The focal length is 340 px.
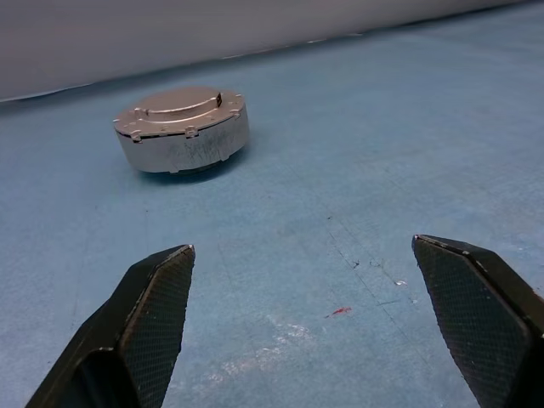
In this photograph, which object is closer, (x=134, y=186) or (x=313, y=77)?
(x=134, y=186)

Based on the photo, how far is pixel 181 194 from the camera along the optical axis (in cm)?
21.7

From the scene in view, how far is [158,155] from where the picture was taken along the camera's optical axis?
218mm

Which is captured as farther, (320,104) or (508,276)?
(320,104)

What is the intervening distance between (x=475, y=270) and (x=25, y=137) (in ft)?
1.333

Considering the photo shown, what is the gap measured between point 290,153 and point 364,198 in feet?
0.249

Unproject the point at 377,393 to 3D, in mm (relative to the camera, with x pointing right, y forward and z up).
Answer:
(33, 110, -60)

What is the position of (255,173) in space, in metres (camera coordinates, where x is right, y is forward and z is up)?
(-0.014, 0.230, 0.025)

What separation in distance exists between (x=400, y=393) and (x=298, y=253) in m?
0.074

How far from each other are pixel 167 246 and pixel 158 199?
0.162ft

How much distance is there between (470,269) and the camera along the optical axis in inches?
3.00

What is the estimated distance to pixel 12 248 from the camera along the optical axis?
191 millimetres

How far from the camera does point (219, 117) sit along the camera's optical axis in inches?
8.70

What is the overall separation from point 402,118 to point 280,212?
0.160 m

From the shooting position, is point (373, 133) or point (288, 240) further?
point (373, 133)

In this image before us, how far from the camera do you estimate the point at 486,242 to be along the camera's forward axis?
160mm

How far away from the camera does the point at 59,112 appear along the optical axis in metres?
0.388

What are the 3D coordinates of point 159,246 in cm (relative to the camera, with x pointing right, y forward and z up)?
(-6.2, 17.8, -1.9)

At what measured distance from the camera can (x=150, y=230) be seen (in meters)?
0.190

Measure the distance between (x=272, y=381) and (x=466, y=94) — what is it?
31.8 cm

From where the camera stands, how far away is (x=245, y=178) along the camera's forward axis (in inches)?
8.94

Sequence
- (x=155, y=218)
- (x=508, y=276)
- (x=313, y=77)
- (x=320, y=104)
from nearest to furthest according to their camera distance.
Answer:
(x=508, y=276), (x=155, y=218), (x=320, y=104), (x=313, y=77)

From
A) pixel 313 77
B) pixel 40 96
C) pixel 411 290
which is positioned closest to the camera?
pixel 411 290
